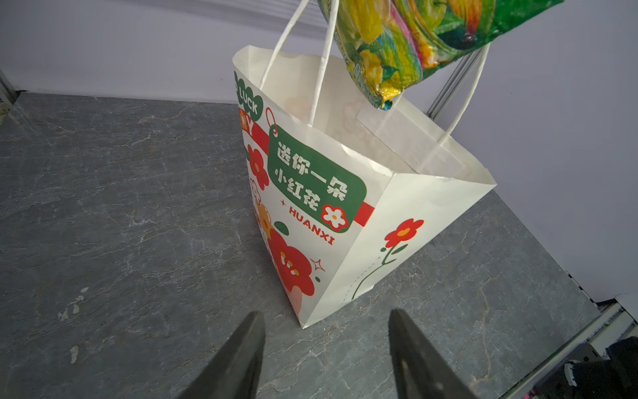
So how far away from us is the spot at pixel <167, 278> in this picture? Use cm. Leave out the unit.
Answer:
32
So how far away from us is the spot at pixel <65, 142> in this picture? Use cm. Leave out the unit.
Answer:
40
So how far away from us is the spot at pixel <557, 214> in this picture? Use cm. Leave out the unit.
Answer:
63
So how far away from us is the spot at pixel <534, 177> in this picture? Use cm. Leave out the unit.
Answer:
67
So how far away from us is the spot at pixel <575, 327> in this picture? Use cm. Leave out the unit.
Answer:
47
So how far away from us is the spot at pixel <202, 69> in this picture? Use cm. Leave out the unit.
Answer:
54
